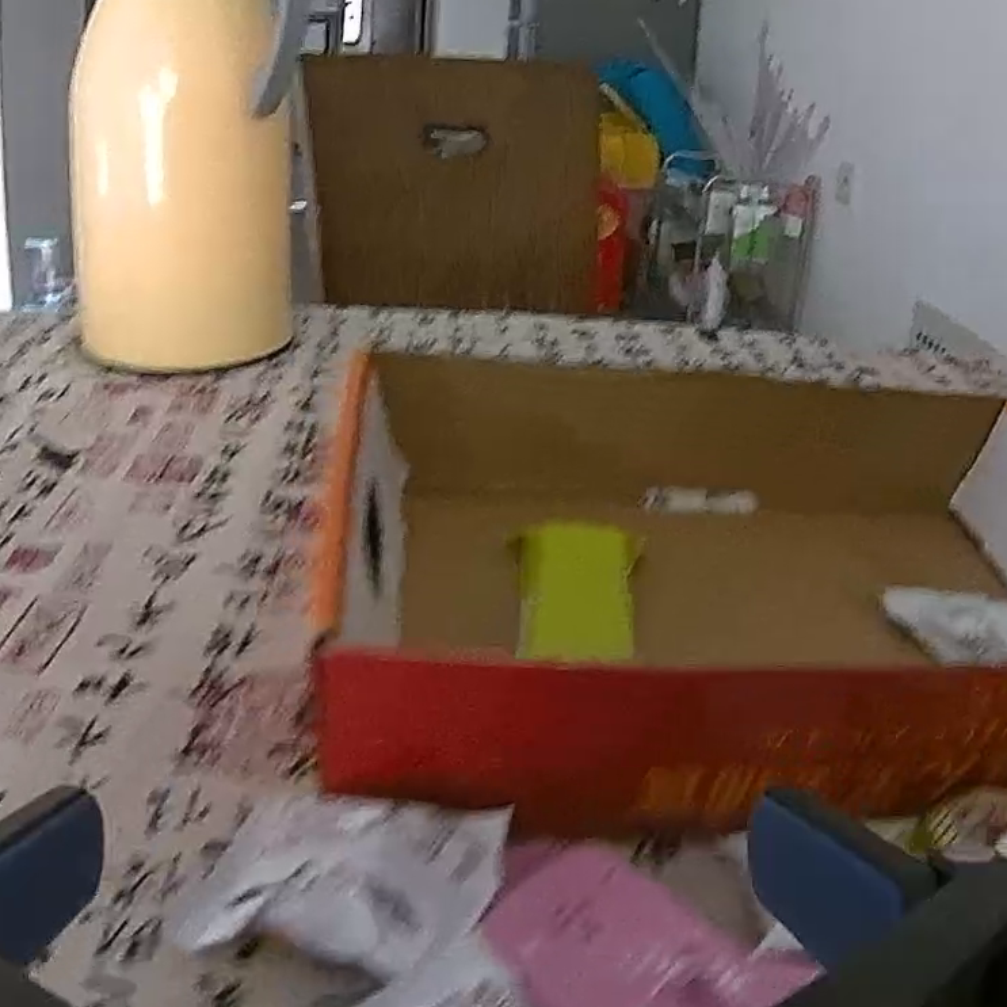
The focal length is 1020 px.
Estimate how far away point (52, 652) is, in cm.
34.7
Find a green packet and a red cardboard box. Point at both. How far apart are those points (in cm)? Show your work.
Green packet: pixel (576, 591), depth ≈ 36.1 cm
Red cardboard box: pixel (788, 735), depth ≈ 25.5 cm
Offset in the image plane ≈ 5.5 cm
Depth offset = 36.1 - 25.5 = 10.6 cm
Total distance = √(offset in the image plane² + depth offset²) = √(5.5² + 10.6²) = 11.9 cm
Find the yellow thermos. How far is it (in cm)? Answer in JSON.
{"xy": [179, 138], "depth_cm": 53.0}
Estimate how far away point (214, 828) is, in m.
0.279
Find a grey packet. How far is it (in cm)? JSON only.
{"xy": [968, 621], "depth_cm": 36.9}
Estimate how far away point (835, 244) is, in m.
1.894
